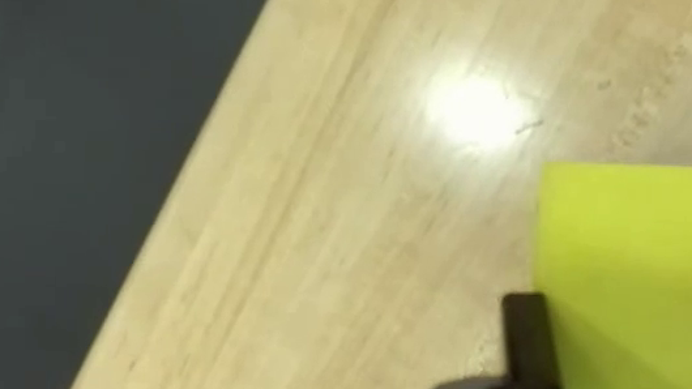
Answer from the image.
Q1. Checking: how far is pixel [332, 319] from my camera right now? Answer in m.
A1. 0.283 m

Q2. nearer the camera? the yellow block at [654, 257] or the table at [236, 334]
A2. the yellow block

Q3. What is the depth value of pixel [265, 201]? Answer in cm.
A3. 30.1 cm

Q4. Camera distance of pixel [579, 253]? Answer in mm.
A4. 159 mm

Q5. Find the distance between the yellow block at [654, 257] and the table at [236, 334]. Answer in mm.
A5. 174 mm

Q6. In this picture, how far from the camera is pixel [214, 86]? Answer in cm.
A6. 170.7 cm

